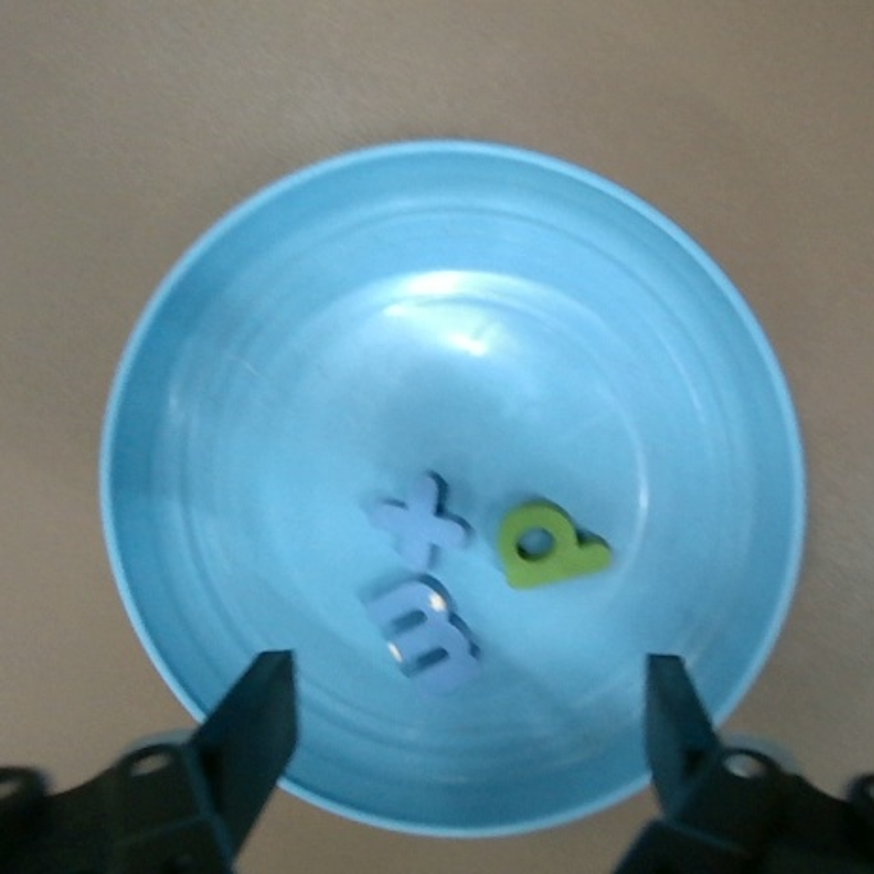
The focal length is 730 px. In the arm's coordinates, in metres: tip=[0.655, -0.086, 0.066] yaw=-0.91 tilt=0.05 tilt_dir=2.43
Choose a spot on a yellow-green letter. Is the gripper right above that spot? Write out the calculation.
Yellow-green letter: pixel (552, 549)
Where the gripper would land: (491, 609)
Offset right in the image ≈ 0.020 m
Offset up in the image ≈ 0.020 m
Image right, in the arm's axes = (cos(yaw), sin(yaw)) = (cos(-0.91), sin(-0.91)) = (0.614, -0.790)
Image up, in the arm's axes = (-sin(yaw), cos(yaw)) = (0.790, 0.614)
Move = offset right · image right + offset up · image up = 0.020 · (0.614, -0.790) + 0.020 · (0.790, 0.614) = (0.028, -0.004) m
Target = tip + move = (0.655, -0.086) + (0.028, -0.004) = (0.683, -0.090) m
Distance to move = √(0.028² + (-0.004)²) = 0.028 m
Lined up (within 0.02 m)? 0.028 ≥ 0.02, so no
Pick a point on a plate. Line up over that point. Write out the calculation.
Plate: pixel (453, 170)
Where the gripper would land: (491, 609)
Offset right in the image ≈ -0.006 m
Offset up in the image ≈ 0.130 m
Image right, in the arm's axes = (cos(yaw), sin(yaw)) = (cos(-0.91), sin(-0.91)) = (0.614, -0.790)
Image up, in the arm's axes = (-sin(yaw), cos(yaw)) = (0.790, 0.614)
Move = offset right · image right + offset up · image up = -0.006 · (0.614, -0.790) + 0.130 · (0.790, 0.614) = (0.099, 0.085) m
Target = tip + move = (0.655, -0.086) + (0.099, 0.085) = (0.754, -0.001) m
Distance to move = √(0.099² + 0.085²) = 0.130 m
Lined up before the move (within 0.02 m)? 0.130 ≥ 0.02, so no
